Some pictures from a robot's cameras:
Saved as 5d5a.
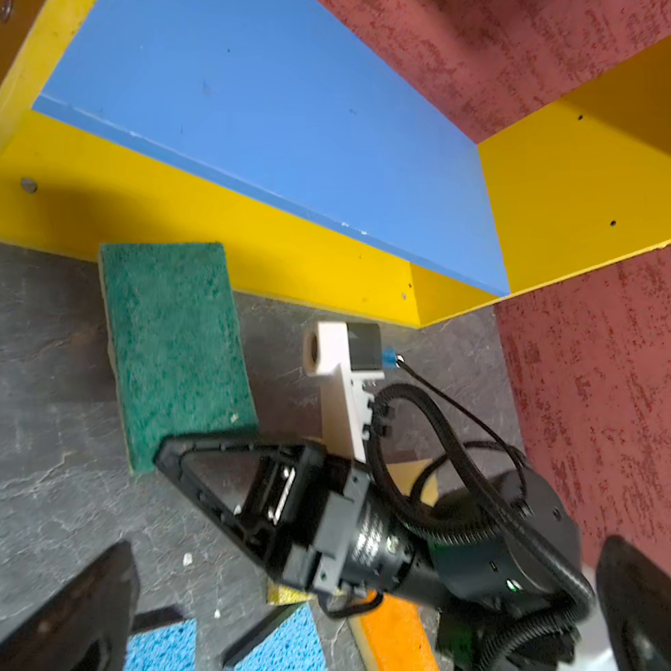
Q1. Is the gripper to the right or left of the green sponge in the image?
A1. right

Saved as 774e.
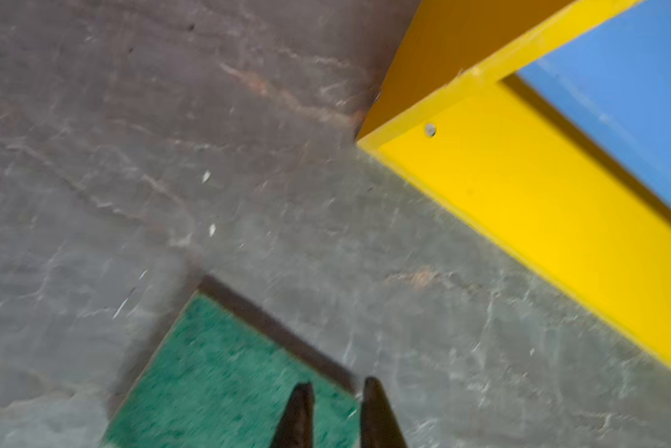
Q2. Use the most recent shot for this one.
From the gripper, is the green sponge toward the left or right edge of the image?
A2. left

